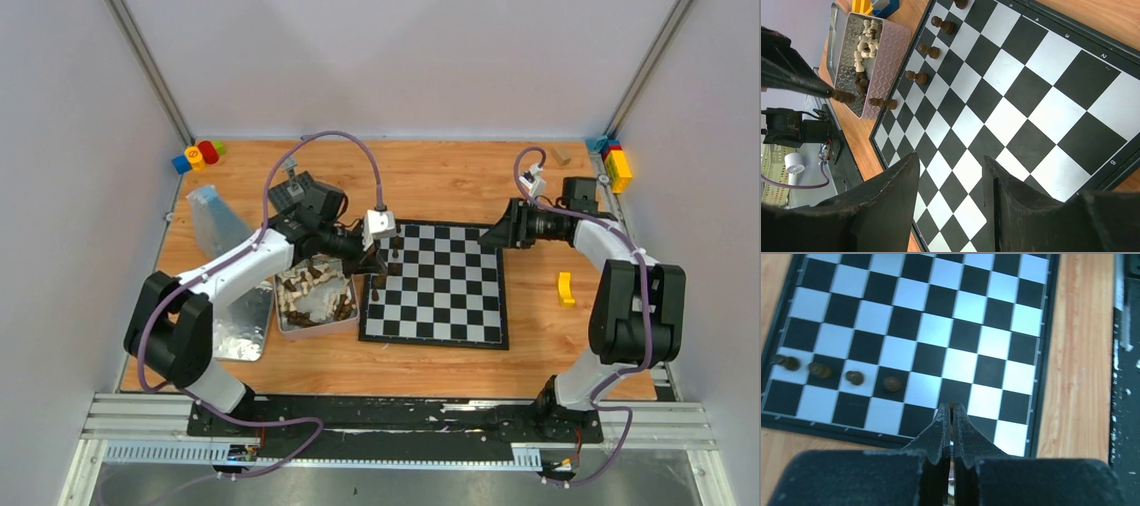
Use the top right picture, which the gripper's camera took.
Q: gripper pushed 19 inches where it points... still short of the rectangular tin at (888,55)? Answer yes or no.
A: No.
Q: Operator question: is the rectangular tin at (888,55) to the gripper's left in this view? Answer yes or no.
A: Yes.
